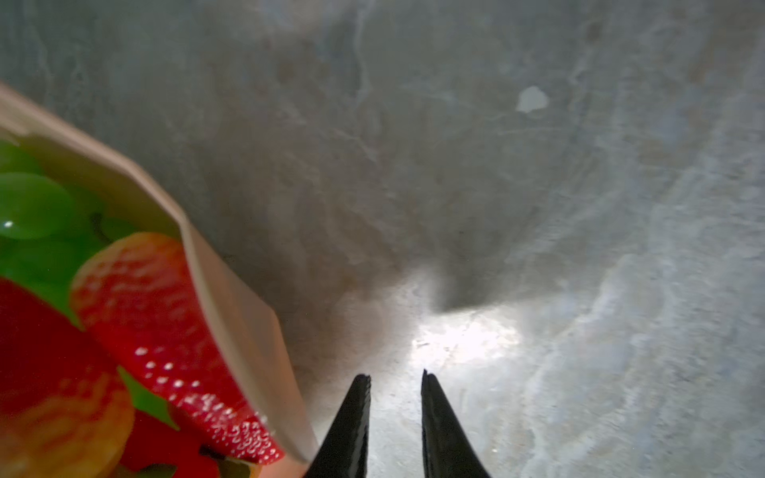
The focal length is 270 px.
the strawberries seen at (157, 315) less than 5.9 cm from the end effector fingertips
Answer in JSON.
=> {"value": false}
